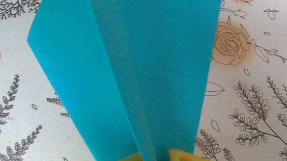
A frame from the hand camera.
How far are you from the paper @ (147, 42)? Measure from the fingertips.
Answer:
0.060 metres
